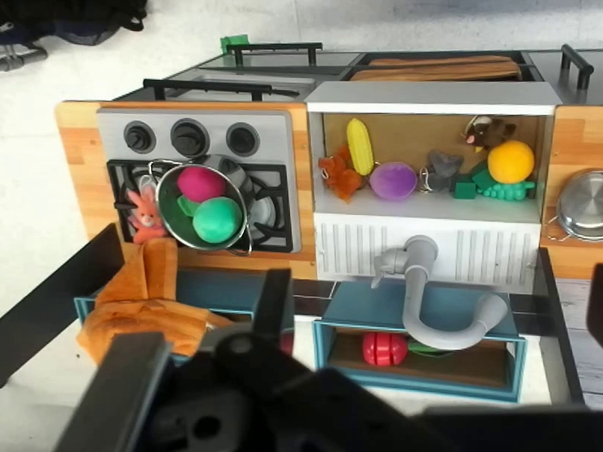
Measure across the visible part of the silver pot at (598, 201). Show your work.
True span: about 9.8 cm
Opposite edges: (598, 169), (598, 241)
Apparent span = 241 - 169 = 72 px
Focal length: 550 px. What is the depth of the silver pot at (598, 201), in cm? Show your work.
Distance from the camera = focal length * true span / apparent span = 550 * 9.8 / 72 = 74.9 cm
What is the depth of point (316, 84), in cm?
93.2
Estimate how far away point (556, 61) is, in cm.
107.6
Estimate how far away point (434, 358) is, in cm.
77.8
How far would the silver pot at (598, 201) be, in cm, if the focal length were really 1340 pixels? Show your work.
Distance from the camera = focal length * true span / apparent span = 1340 * 9.8 / 72 = 182.4 cm
